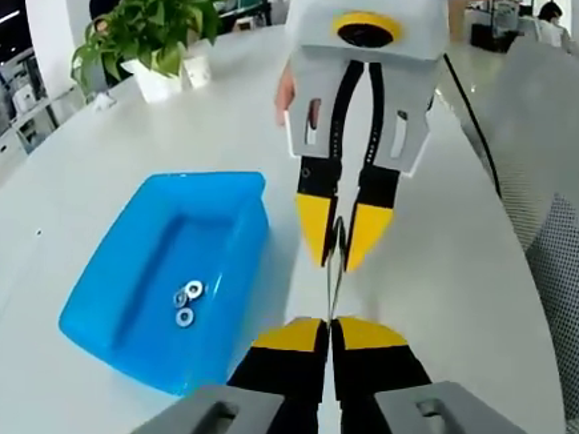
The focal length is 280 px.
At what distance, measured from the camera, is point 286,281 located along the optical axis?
0.670ft

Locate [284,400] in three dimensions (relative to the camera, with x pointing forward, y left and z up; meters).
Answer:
(0.057, 0.003, -0.044)

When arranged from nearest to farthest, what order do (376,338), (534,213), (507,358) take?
1. (376,338)
2. (507,358)
3. (534,213)

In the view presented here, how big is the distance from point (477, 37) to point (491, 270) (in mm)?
5213

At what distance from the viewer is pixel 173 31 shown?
0.466 m

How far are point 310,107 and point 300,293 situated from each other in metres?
0.125

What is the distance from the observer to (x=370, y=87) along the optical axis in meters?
0.451

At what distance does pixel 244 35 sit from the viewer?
1.300 m

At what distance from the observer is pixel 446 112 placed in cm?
35.1

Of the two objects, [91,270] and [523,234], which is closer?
[91,270]

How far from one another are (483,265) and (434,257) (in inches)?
1.63

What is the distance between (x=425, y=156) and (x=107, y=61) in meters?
0.684

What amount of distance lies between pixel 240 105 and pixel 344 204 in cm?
31.6

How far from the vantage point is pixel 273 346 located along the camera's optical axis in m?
0.089

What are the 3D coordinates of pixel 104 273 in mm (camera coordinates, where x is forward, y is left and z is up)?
(184, 147, -47)

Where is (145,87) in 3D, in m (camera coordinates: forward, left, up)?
(0.581, 0.370, 0.309)

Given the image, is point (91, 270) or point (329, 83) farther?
point (91, 270)

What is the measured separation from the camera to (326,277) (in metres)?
0.200

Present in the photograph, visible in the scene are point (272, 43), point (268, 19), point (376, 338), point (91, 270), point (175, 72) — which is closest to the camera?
point (376, 338)

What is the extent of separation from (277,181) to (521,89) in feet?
1.010

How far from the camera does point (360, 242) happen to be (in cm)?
15.7

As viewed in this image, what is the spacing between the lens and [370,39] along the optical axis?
0.301 ft

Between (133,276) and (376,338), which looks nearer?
(376,338)
